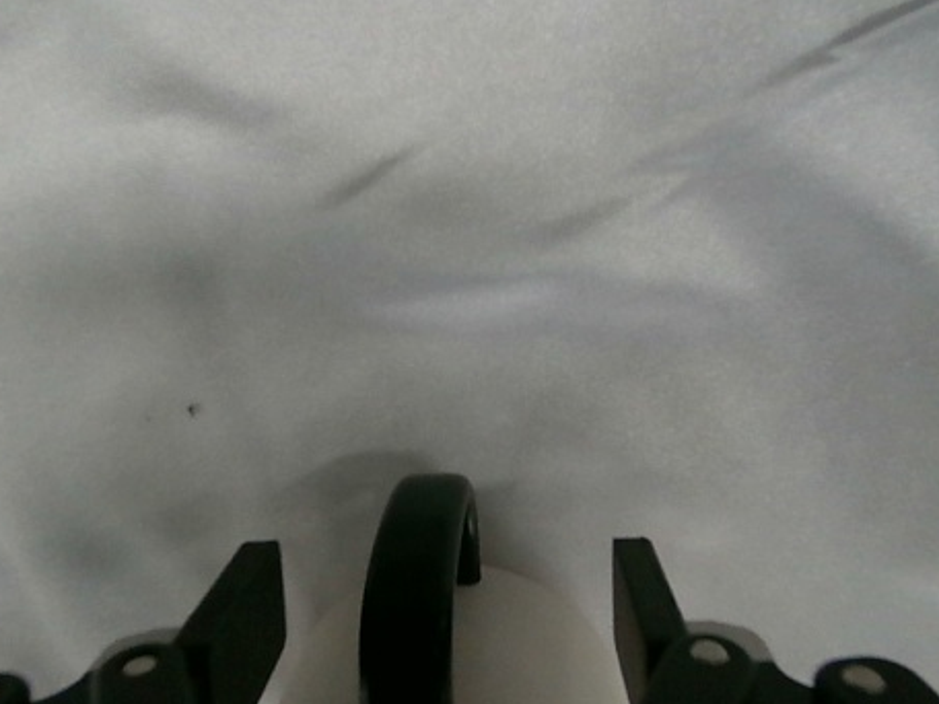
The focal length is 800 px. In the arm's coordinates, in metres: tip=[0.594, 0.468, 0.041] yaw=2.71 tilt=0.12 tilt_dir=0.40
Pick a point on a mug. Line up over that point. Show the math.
Mug: pixel (536, 670)
Going straight down, the gripper lands at: (448, 569)
Error right in the image ≈ 0.018 m
Error up in the image ≈ -0.023 m
Image right, in the arm's axes = (cos(yaw), sin(yaw)) = (cos(2.71), sin(2.71)) = (-0.908, 0.418)
Image up, in the arm's axes = (-sin(yaw), cos(yaw)) = (-0.418, -0.908)
Move = error right × image right + error up × image up = 0.018 × (-0.908, 0.418) + (-0.023) × (-0.418, -0.908) = (-0.007, 0.028) m
Target = tip + move = (0.594, 0.468) + (-0.007, 0.028) = (0.587, 0.496) m
Length of the move = √((-0.007)² + 0.028²) = 0.029 m
Lined up before moving (within 0.02 m)? 0.029 ≥ 0.02, so no
